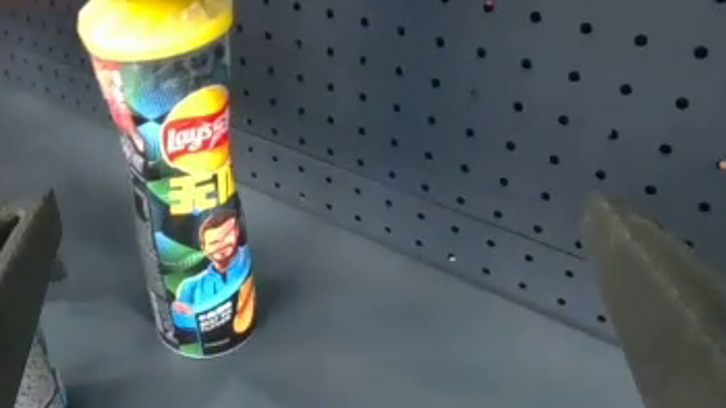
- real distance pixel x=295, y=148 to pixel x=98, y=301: 17.4 centimetres
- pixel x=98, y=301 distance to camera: 42.7 centimetres
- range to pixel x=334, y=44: 42.7 centimetres
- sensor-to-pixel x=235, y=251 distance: 35.8 centimetres
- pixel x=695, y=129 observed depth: 34.0 centimetres
